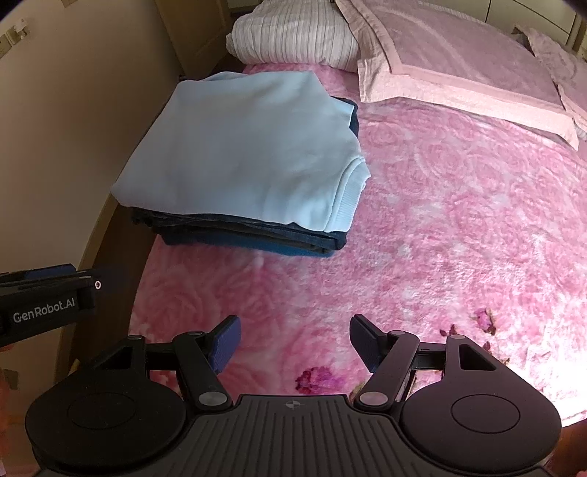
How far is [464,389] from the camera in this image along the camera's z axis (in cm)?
5.2

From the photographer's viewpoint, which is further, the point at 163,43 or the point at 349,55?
the point at 163,43

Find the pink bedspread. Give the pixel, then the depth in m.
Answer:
[459, 228], 0.390 m

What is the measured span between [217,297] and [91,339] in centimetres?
95.3

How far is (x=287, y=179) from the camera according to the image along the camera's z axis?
0.238 meters

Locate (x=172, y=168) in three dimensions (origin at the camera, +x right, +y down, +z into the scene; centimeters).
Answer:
(-12.2, -9.0, 24.9)

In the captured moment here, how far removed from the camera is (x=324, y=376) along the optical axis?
31.6 centimetres

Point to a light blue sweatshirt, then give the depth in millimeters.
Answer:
(246,150), 252 millimeters

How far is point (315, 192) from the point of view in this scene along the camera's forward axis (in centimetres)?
23.2

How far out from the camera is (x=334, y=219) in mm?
235

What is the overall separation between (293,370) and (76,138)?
3.772ft

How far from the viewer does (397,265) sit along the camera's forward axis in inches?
14.52

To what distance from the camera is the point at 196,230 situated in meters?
0.339

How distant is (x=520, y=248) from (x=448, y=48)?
446mm

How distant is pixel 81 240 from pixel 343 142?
1166 millimetres

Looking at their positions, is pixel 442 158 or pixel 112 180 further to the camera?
pixel 112 180

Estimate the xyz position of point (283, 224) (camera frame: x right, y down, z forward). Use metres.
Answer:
(-0.009, -0.031, 0.259)

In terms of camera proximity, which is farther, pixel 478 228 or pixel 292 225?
pixel 478 228

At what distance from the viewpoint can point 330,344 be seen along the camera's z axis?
331 mm
